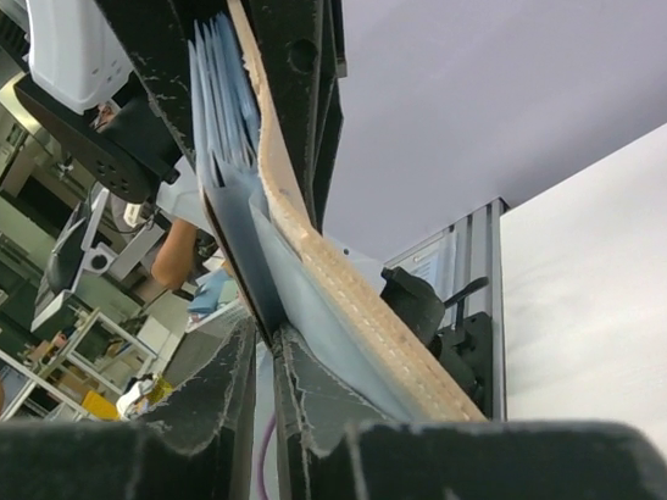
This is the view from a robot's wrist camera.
What depth would a depth sensor at the camera report for the spot at pixel (587, 179) in centimetres? Round it. Spell it out.
=> Sixty-two centimetres.
From where this photo was taken, how far away is the spot at pixel (82, 396) in centimetres? Round it. Spell it out.
=> Three hundred eighty-seven centimetres.
depth from camera for the spot at pixel (595, 132)
Give it in centimetres. Round it. Spell it out.
=> Sixty-five centimetres.
How far into the scene is the spot at pixel (234, 250), counting from the camera in centimetres? Round it. Spell it out.
=> Fourteen centimetres.
